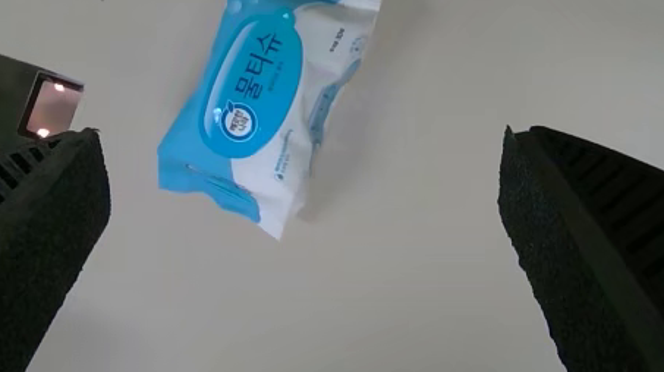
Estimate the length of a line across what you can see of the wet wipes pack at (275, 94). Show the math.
Real size ≈ 7.1 cm
Edge pixels: (207, 66), (327, 117)
Size in pixels = √((327 − 207)² + (117 − 66)²) = 130 px
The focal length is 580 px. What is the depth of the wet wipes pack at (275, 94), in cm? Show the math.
Depth = focal length × real size ÷ size in pixels = 580 × 7.1 ÷ 130 = 31.7 cm
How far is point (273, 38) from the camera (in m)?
0.305
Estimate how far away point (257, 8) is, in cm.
30.9
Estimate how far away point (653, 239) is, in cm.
8.0
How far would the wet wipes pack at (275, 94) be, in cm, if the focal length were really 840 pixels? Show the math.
Depth = focal length × real size ÷ size in pixels = 840 × 7.1 ÷ 130 = 45.9 cm
